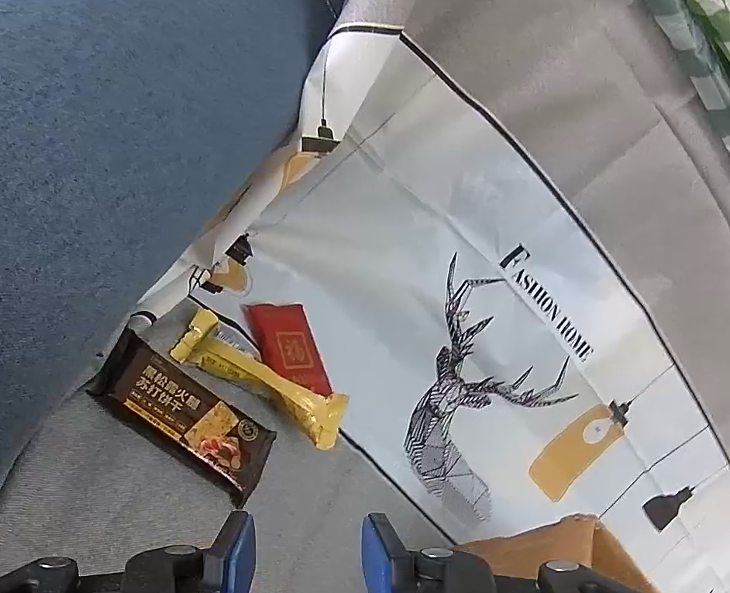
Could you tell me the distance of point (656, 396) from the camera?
553 millimetres

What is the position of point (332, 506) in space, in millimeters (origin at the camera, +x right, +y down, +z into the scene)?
(-22, 144, 378)

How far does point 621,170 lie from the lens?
0.469 metres

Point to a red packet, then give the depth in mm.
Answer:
[288,346], 407 mm

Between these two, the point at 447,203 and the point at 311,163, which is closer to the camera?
the point at 311,163

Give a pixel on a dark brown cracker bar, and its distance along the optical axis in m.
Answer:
(190, 412), 0.317 m

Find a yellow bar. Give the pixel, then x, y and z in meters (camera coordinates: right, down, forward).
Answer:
(263, 381), at (-0.062, 0.052, 0.348)

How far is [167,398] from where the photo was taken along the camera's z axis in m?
0.312

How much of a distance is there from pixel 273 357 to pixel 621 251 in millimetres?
333

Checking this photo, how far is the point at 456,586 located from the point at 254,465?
269 mm

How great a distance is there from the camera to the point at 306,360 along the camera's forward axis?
41.3 centimetres

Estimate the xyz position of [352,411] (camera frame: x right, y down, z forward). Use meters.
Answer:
(-0.010, 0.089, 0.440)

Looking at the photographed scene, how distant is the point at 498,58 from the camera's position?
432 mm

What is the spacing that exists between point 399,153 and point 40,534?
0.379 metres

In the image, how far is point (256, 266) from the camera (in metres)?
0.456

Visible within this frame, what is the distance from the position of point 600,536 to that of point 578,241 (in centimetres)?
25.5

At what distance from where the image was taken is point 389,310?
491 millimetres

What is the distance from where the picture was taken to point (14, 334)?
5.72 inches

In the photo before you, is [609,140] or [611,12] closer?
[611,12]

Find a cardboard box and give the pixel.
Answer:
(554, 552)

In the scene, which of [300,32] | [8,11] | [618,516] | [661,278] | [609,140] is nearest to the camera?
[8,11]
